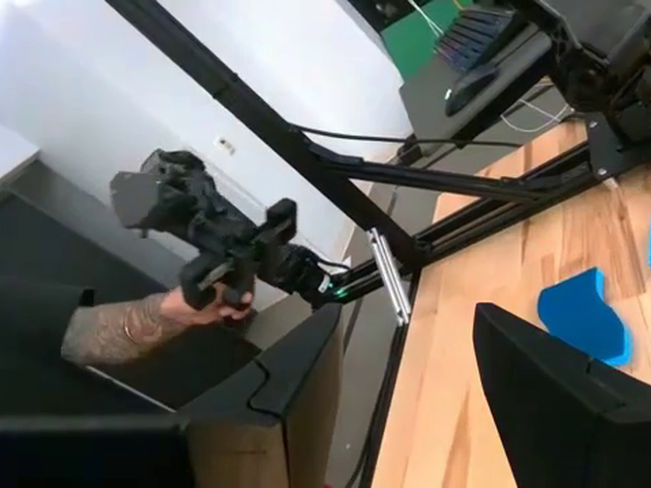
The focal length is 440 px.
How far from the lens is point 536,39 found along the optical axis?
2.586ft

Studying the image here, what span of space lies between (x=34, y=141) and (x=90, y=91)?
2.504 feet

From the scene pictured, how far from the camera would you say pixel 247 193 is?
10.913ft

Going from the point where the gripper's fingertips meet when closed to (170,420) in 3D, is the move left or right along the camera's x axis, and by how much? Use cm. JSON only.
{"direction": "left", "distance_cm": 3.5}

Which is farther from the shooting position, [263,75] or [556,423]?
[263,75]

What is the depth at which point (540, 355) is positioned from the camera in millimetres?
72

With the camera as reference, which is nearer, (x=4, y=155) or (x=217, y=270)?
(x=217, y=270)

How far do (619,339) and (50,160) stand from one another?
397.7cm

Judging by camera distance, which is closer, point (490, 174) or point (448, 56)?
point (490, 174)

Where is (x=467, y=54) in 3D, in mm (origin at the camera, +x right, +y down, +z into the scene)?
(320, -426, 960)

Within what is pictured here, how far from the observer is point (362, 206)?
66.8cm

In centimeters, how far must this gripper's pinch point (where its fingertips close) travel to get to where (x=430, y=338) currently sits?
49.7

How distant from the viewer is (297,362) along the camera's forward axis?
7.4 cm

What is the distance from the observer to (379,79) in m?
3.498

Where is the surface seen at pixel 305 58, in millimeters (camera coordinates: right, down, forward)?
(-139, -1399, 3357)

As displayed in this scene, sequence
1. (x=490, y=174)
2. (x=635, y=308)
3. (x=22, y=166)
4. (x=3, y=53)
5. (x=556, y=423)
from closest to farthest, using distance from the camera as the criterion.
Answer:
(x=556, y=423) < (x=635, y=308) < (x=490, y=174) < (x=3, y=53) < (x=22, y=166)

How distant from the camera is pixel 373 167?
0.617 m

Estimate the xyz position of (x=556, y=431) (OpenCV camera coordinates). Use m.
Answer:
(0.036, 0.030, 0.065)

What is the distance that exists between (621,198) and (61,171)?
3.922 m

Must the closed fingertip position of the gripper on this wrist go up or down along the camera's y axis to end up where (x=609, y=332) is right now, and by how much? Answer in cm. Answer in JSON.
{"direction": "down", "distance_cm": 5.9}

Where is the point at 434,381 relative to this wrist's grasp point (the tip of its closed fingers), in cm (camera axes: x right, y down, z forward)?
(10.9, 14.7, 40.9)

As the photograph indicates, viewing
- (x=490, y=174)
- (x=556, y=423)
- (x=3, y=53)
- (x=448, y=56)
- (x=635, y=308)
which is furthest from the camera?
(x=3, y=53)

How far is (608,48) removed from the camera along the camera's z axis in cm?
38.8

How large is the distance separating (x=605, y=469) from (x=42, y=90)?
373.6 cm

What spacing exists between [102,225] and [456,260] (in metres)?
3.573

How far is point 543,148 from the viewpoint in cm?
64.9

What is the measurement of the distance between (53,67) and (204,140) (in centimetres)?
97.7
